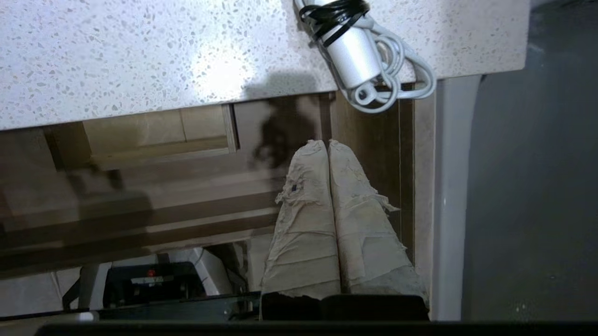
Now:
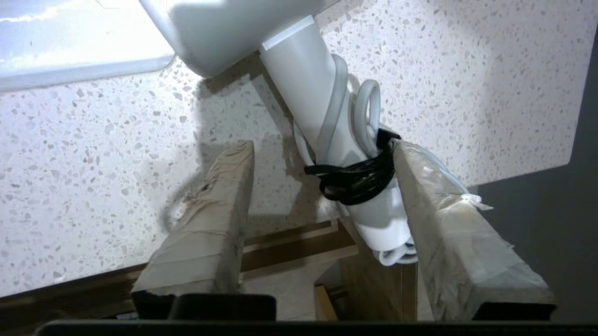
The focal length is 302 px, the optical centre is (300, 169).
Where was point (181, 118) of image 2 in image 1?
out of view
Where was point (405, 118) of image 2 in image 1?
[382, 12]
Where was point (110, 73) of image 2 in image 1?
out of view
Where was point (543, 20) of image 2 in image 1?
out of view
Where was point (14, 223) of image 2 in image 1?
[89, 66]
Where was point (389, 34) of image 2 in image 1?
out of view
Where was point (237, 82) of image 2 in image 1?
out of view
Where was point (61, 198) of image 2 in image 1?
[123, 49]
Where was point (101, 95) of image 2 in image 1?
out of view
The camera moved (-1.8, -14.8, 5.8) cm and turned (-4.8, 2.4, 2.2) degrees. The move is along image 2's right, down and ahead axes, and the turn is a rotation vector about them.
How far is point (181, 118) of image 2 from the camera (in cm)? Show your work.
In image 1: out of view, so can't triangulate
Estimated depth ≈ 20.8 cm
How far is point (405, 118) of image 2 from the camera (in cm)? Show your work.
In image 1: (382, 12)
Lens distortion: small
Without the rotation = (382, 12) rotated by (4.8, -2.4, -2.2) degrees = (365, -23)
Disparity in y = -23 − 118 = -141 px
Pixels from centre = -23 − 169 = -192 px
Depth = (focal length × move down − pixels from centre × move ahead) / disparity = (302 × (-14.8) − (-192) × 5.8) / (-141) = (-4469.6 − (-1113.6)) / (-141) = -3356 / (-141) = 23.8 cm
